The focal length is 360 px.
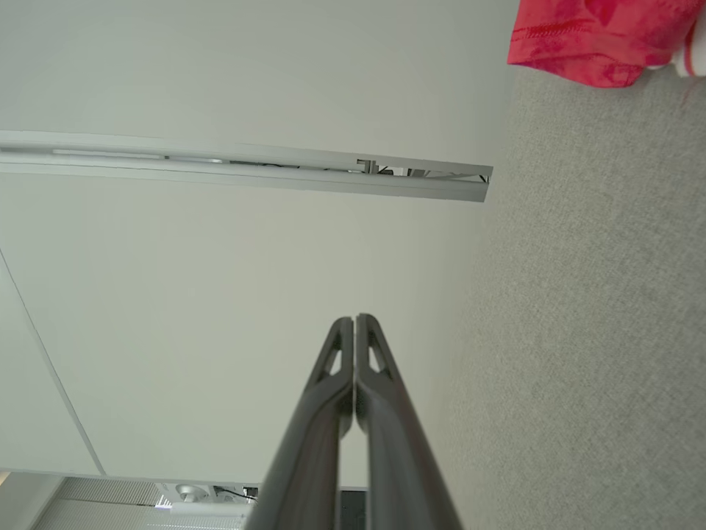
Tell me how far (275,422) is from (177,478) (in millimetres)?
417

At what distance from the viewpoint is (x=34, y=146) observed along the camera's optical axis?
2.192 feet

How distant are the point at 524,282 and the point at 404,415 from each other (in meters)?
0.24

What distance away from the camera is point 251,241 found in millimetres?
756

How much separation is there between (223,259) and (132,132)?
10.98 inches

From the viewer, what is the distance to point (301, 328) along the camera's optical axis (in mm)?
849

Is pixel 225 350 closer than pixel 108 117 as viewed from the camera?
No

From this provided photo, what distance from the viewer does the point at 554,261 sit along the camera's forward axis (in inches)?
9.52

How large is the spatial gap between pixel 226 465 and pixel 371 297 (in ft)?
2.44

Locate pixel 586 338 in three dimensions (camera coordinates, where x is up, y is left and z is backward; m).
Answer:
(-0.042, -0.132, -0.202)

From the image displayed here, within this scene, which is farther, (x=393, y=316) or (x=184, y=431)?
(x=184, y=431)

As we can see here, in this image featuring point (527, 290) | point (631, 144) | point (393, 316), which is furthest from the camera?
point (393, 316)

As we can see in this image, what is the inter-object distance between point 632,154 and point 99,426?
1288 mm

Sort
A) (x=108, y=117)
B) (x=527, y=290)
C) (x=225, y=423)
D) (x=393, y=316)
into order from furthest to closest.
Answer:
1. (x=225, y=423)
2. (x=393, y=316)
3. (x=108, y=117)
4. (x=527, y=290)

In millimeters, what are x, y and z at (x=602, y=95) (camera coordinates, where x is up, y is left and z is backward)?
(98, -145, -215)

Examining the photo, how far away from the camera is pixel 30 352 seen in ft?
2.81

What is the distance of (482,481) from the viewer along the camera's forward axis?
0.31 meters

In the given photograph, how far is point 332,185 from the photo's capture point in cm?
70.6

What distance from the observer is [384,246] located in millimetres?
754

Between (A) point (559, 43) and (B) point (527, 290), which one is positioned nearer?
(A) point (559, 43)

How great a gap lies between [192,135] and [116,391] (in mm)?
710

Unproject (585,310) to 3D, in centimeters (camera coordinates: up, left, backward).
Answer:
(-2.6, -13.3, -20.6)

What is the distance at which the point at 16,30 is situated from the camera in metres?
0.59
